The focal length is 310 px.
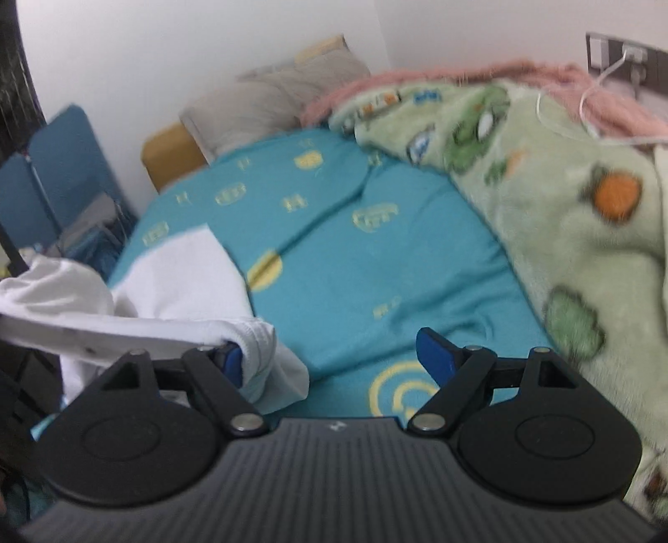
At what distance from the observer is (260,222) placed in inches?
20.59

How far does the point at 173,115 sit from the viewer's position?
102.6 centimetres

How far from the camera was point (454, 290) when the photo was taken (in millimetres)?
305

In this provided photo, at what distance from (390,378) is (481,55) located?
882mm

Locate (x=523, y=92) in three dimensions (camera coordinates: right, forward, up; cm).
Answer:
(27.5, 35.3, 24.8)

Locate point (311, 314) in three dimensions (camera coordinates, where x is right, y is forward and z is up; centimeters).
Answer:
(-2.9, 32.9, -5.9)

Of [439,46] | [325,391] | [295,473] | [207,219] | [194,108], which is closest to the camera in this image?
[295,473]

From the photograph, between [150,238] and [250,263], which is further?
[150,238]

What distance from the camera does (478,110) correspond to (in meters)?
0.427

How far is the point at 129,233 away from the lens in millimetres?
1008

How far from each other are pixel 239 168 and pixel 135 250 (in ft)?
1.167

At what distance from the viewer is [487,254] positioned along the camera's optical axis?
1.092ft

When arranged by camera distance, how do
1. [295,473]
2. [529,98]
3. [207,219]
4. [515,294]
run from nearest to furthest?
1. [295,473]
2. [515,294]
3. [529,98]
4. [207,219]

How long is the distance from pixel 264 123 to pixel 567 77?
876 mm

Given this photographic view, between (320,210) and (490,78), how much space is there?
1.365 ft

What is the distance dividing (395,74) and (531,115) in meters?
0.515

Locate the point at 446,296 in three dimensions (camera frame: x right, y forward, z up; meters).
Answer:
(0.110, 0.303, -0.038)

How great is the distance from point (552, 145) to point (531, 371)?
0.286 meters

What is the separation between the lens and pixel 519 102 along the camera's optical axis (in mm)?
338

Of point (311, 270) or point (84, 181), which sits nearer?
point (311, 270)

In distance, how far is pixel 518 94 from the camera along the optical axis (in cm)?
35.7

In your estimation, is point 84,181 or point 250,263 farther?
point 84,181

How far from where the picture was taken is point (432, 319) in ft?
0.901
